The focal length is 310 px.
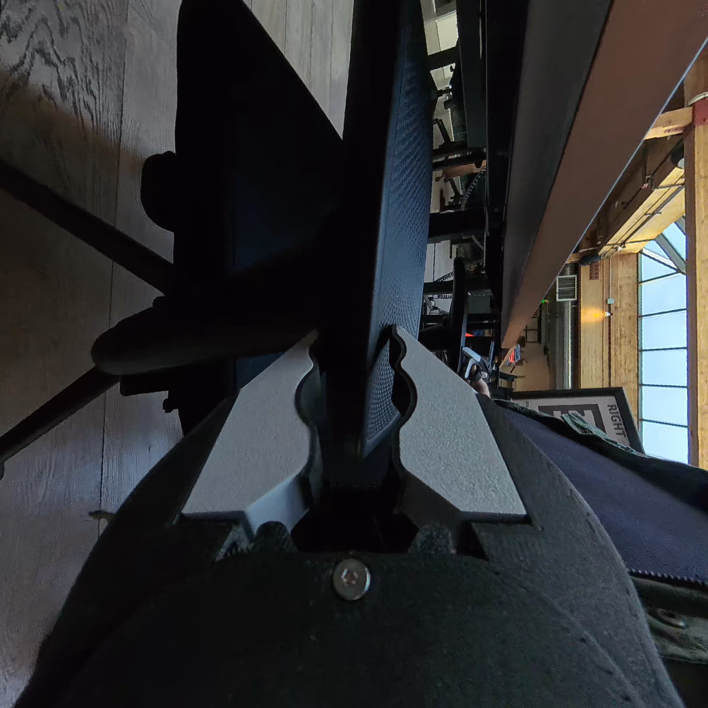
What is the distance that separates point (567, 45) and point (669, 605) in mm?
457

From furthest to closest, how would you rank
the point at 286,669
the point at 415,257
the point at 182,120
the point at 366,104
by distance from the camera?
the point at 182,120 > the point at 415,257 > the point at 366,104 > the point at 286,669

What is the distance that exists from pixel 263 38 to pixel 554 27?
0.235m

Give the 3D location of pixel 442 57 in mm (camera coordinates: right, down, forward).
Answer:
(642, -2144, 2298)

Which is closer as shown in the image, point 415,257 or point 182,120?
point 415,257

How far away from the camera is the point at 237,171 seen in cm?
26.4

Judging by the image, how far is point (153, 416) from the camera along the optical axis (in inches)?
27.15

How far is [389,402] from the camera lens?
155 millimetres

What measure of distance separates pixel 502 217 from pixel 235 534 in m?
0.940

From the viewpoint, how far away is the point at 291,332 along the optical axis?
0.152 m

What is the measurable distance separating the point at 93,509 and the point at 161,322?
2.015 feet

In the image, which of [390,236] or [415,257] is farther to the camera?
[415,257]

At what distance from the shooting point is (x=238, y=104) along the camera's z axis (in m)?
0.261

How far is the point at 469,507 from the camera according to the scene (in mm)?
63

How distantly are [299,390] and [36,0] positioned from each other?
2.802 ft

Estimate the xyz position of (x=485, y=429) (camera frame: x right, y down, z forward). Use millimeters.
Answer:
(34, 20, 81)

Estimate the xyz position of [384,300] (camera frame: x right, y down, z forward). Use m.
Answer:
(0.012, -0.021, 0.121)

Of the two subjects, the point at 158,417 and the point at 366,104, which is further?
the point at 158,417

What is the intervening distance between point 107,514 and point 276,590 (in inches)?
30.42

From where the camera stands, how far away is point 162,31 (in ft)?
2.317

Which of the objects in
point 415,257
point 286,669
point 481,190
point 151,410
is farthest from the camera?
point 481,190

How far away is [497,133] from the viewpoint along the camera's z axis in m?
0.552

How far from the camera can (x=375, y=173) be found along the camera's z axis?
0.100 m
